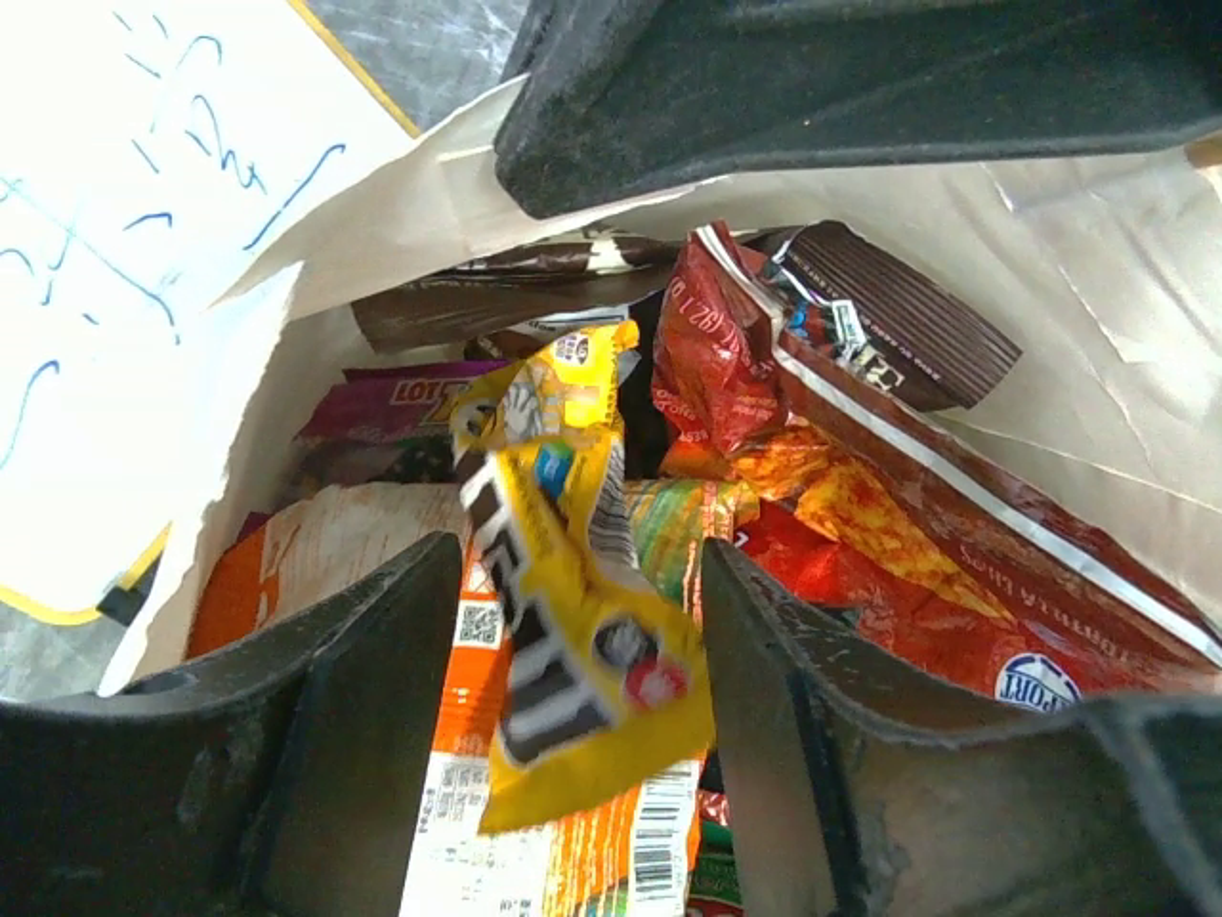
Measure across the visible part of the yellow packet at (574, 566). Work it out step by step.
Actual span ≈ 10.3 cm
Edges: (551, 345), (599, 801)
Span in pixels = √((599 − 551)² + (801 − 345)²) = 459 px
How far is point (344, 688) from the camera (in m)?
0.087
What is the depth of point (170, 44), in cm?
33.6
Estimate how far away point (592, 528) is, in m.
0.161
